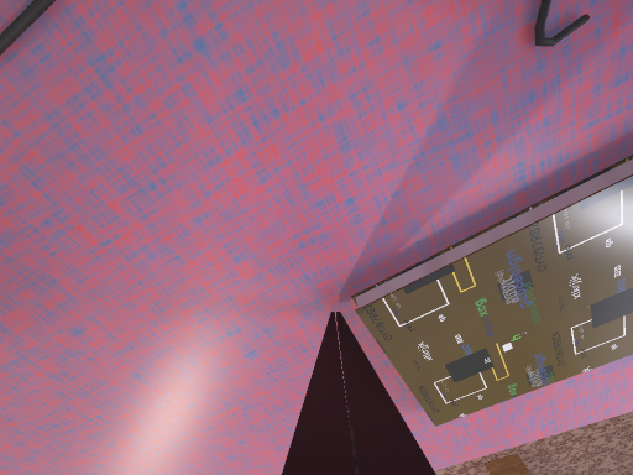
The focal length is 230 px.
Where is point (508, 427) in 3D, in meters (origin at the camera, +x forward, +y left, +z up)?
(0.214, -0.180, -0.178)

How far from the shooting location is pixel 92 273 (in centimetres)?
12.7

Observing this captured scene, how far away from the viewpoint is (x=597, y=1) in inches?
3.52

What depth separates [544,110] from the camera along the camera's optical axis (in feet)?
0.343

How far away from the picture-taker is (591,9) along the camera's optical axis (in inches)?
3.56

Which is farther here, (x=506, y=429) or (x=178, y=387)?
(x=506, y=429)

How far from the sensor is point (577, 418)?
0.702ft

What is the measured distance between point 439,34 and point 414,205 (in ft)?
0.232

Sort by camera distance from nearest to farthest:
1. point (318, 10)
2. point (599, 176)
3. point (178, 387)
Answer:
point (318, 10)
point (599, 176)
point (178, 387)

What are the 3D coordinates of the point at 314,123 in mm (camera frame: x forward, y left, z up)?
(102, 1, 51)

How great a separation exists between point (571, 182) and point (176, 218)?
0.205 m

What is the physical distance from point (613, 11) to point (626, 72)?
0.085ft

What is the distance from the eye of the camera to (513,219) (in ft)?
0.407

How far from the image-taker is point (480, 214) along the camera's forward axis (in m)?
0.124

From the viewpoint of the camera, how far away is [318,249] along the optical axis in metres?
0.128

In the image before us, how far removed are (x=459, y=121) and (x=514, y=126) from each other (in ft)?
0.090
